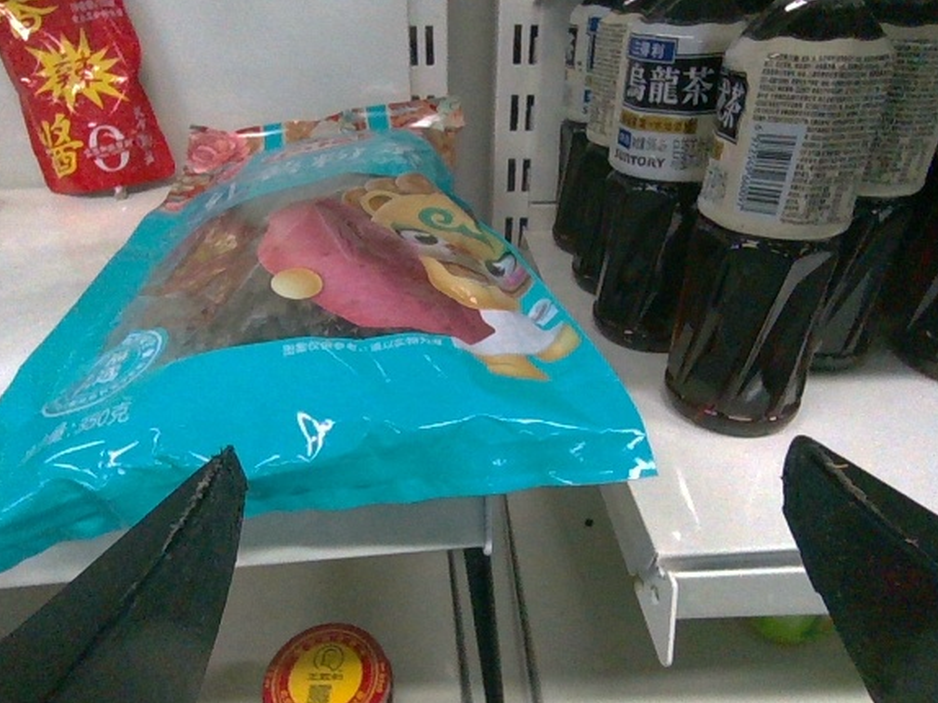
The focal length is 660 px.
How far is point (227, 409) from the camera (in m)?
0.192
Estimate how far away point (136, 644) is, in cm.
7.0
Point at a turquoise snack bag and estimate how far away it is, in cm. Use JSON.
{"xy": [288, 368], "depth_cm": 20.1}
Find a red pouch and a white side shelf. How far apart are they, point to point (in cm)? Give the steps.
Red pouch: at (66, 74), depth ≈ 44.3 cm
White side shelf: at (10, 252), depth ≈ 39.3 cm
Difference in the image plane ≈ 12.9 cm
Depth difference = 44.3 - 39.3 = 5.0 cm
Straight-line distance = √(difference in the image plane² + depth difference²) = √(12.9² + 5.0²) = 13.8 cm
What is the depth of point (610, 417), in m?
0.199
